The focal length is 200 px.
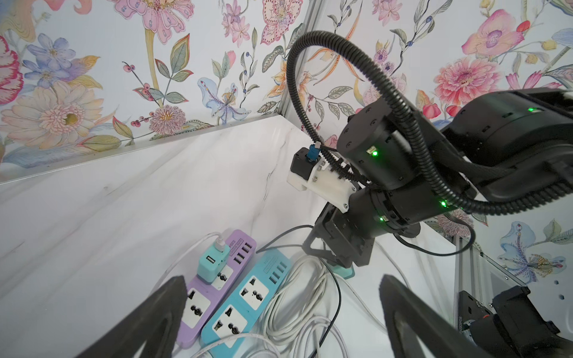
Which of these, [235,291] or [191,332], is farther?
[235,291]

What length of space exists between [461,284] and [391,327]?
0.57 metres

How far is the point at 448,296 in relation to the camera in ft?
1.45

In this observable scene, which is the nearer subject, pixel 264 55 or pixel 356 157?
pixel 356 157

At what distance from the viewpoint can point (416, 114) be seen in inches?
5.72

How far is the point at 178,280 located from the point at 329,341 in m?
0.31

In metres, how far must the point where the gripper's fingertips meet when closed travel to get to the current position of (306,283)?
0.29

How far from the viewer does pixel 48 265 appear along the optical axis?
26.7cm

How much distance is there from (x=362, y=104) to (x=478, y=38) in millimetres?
291

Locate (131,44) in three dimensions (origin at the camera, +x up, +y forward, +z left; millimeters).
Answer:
(231, 378, 288)

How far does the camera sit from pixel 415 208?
0.18m

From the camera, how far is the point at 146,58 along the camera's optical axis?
40.9 cm

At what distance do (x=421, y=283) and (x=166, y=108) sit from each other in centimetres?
70.7

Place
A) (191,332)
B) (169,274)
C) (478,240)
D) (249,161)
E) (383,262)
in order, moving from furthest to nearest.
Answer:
(478,240)
(249,161)
(383,262)
(169,274)
(191,332)

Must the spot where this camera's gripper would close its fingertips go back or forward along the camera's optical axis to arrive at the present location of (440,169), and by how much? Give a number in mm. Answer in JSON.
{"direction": "forward", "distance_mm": 69}

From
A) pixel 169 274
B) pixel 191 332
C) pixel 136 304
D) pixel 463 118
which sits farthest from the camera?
pixel 169 274

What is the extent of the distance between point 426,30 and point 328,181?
54.3 cm

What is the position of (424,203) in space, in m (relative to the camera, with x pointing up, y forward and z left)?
(-0.024, 0.178, -0.125)

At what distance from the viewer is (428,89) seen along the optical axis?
0.55 meters

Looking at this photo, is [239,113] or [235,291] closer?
[235,291]

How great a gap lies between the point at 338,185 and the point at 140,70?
0.45 meters

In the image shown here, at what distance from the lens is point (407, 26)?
1.772 ft

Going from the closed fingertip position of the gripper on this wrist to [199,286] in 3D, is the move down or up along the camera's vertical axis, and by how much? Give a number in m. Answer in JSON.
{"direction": "down", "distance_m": 0.095}

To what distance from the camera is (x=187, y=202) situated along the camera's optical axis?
1.310 feet

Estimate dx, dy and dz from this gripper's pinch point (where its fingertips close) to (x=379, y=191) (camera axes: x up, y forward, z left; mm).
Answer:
(34, 115, -100)

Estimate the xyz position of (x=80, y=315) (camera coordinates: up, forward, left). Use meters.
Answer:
(-0.161, 0.243, 0.246)

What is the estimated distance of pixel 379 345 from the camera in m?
0.33
